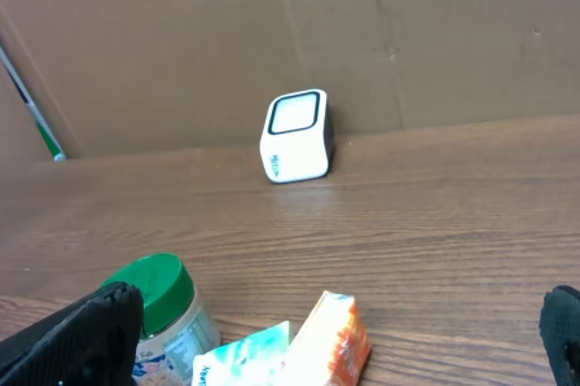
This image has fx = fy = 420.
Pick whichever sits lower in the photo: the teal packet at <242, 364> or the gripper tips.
the teal packet at <242, 364>
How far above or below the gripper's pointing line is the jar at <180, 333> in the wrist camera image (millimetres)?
158 down
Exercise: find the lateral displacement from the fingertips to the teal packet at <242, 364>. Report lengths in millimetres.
69 left
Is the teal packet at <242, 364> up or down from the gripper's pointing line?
down
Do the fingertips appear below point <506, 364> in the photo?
no
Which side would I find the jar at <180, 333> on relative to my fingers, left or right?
left
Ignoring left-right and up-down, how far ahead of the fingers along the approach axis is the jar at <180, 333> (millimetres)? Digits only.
133
